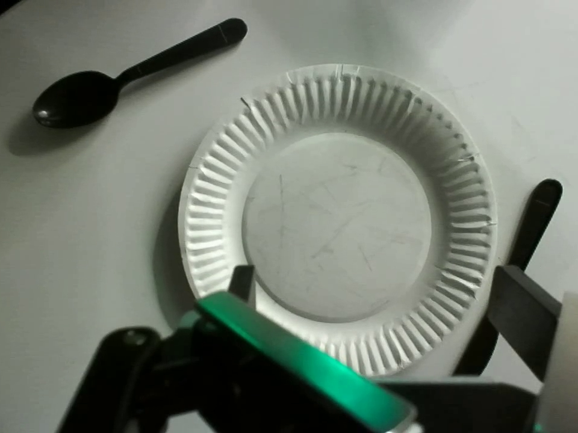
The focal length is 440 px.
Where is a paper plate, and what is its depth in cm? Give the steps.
Location: (339, 194)
Endpoints: (202, 141), (485, 275)
Apparent size = √((485 − 202)² + (275 − 141)²) = 313 px
True size ≈ 22.6 cm
Distance = focal length × true size ÷ apparent size = 440 × 22.6 ÷ 313 = 31.8 cm
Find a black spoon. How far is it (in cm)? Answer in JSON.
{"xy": [76, 101], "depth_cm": 31.1}
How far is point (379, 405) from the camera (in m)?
0.075
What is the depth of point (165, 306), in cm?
33.4
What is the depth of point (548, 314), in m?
0.129
